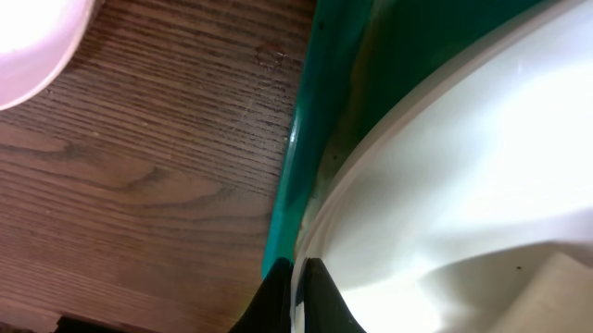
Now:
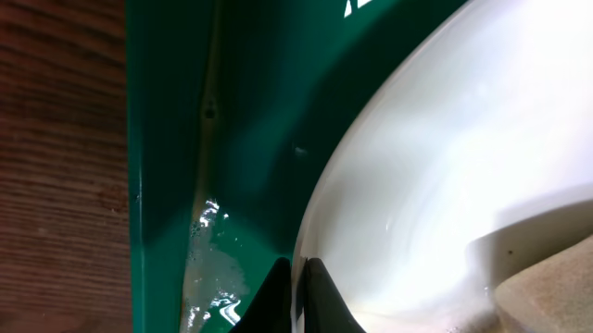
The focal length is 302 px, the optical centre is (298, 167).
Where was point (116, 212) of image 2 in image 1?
[270, 71]
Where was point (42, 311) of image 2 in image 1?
[189, 173]
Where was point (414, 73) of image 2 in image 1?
out of view
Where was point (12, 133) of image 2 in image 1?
out of view
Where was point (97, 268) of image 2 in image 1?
[241, 134]
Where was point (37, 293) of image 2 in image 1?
[188, 154]
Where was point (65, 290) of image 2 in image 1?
[210, 155]
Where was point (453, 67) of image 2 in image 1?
out of view
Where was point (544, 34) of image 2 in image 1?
out of view
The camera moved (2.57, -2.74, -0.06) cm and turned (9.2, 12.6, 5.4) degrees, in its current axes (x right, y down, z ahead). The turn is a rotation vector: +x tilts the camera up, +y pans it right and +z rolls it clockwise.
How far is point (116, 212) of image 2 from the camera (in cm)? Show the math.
In image 1: (270, 71)
Lens distortion: small
With the camera's turn undone = (270, 71) rotated by (-9.2, -12.6, -5.4) degrees = (196, 125)
Shift in y = 125 - 212 = -87 px
Pixels from centre = 125 - 167 = -42 px
Depth = (focal length * move down - pixels from centre * move ahead) / shift = (302 * (-2.74) - (-42) * (-0.06)) / (-87) = (-827.48 - 2.52) / (-87) = -830 / (-87) = 9.5 cm
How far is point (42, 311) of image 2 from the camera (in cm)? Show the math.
In image 1: (189, 173)
Lens distortion: small
With the camera's turn undone = (189, 173) rotated by (-9.2, -12.6, -5.4) degrees = (106, 241)
Shift in y = 241 - 311 = -70 px
Pixels from centre = 241 - 167 = 74 px
Depth = (focal length * move down - pixels from centre * move ahead) / shift = (302 * (-2.74) - 74 * (-0.06)) / (-70) = (-827.48 - (-4.44)) / (-70) = -823.04 / (-70) = 11.8 cm
